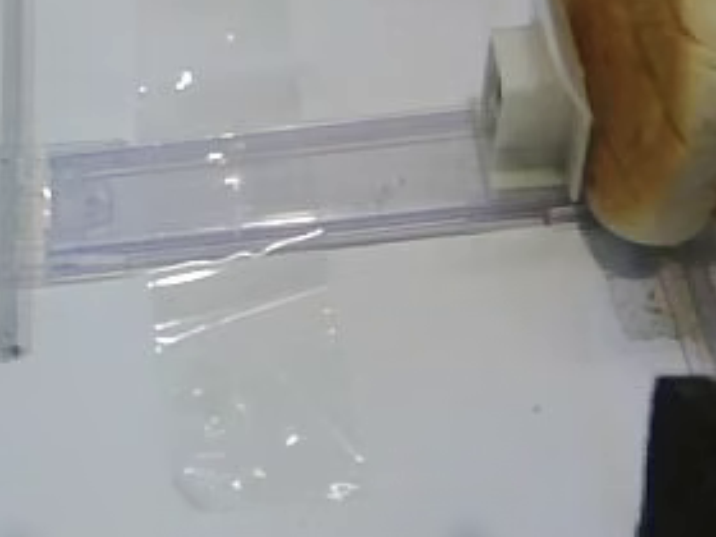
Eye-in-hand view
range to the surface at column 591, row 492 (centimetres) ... 28.9
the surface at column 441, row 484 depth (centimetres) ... 28.9
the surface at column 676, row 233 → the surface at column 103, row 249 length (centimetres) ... 13.7
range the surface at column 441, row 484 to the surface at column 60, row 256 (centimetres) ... 11.0
